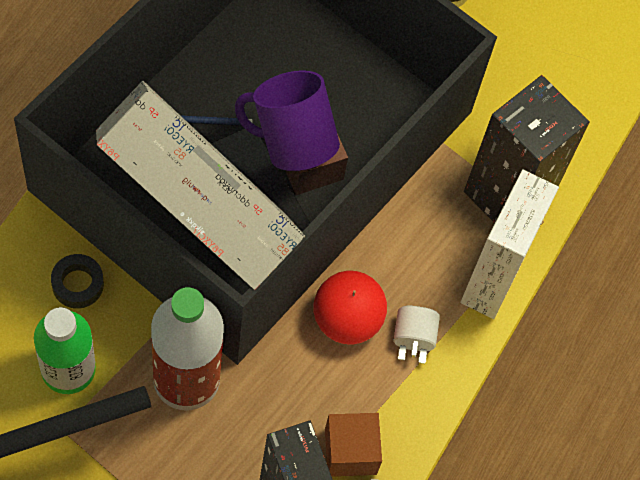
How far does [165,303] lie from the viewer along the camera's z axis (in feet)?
5.352

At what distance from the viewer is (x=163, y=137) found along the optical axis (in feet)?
5.257

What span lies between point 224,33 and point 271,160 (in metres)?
0.218

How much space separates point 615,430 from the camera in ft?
8.150

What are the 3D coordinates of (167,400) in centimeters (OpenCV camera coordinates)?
(-15.6, 16.4, 174.8)

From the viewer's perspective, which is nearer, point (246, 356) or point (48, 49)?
point (246, 356)

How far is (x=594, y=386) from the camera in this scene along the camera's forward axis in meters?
2.508

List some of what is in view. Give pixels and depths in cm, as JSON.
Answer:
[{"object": "box", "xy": [508, 243], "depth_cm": 166.9}]

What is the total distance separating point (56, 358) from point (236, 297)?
0.191m

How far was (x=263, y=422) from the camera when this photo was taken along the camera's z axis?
1762 mm

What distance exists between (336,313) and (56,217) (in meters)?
0.329

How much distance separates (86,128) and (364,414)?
1.429 feet

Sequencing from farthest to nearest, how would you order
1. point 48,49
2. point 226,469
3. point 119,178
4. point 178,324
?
point 48,49, point 119,178, point 226,469, point 178,324

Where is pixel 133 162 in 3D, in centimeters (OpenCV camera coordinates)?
(-17.5, -7.3, 160.2)

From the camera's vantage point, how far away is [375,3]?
1872 mm

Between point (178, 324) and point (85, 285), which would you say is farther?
point (85, 285)

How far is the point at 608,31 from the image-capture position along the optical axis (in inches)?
77.99

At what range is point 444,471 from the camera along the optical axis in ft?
8.006
